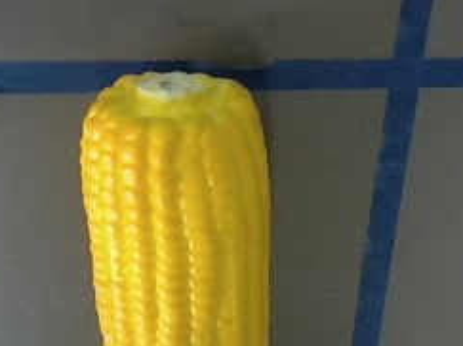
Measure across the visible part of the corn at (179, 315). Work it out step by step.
Actual span ≈ 4.7 cm
Edges: (99, 321), (267, 309)
Span in pixels = √((267 − 99)² + (321 − 309)²) = 168 px
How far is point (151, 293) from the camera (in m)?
0.234
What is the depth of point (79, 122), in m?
0.260
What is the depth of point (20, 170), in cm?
26.3
